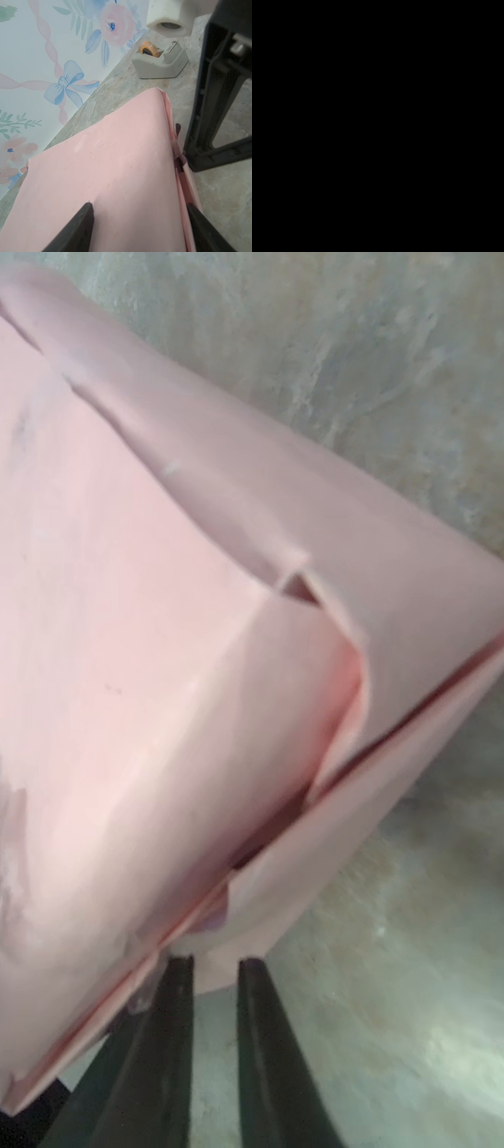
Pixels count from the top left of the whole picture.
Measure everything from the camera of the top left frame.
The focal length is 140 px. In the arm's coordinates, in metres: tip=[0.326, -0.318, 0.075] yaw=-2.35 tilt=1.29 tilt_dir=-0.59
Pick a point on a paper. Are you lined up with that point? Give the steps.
Paper: pixel (105, 163)
Going straight down, the gripper lands at: (139, 210)
Gap right in the picture ≈ -0.026 m
Gap up in the picture ≈ 0.035 m
Picture right, in the arm's axes = (cos(yaw), sin(yaw)) = (cos(-2.35), sin(-2.35)) = (-0.703, -0.711)
Picture up, in the arm's axes = (-sin(yaw), cos(yaw)) = (0.711, -0.703)
Move = gap right × picture right + gap up × picture up = -0.026 × (-0.703, -0.711) + 0.035 × (0.711, -0.703) = (0.043, -0.006) m
New position = tip + move = (0.326, -0.318) + (0.043, -0.006) = (0.369, -0.324) m
Distance to move = √(0.043² + (-0.006)²) = 0.043 m
Lined up (within 0.02 m)? 0.043 ≥ 0.02, so no
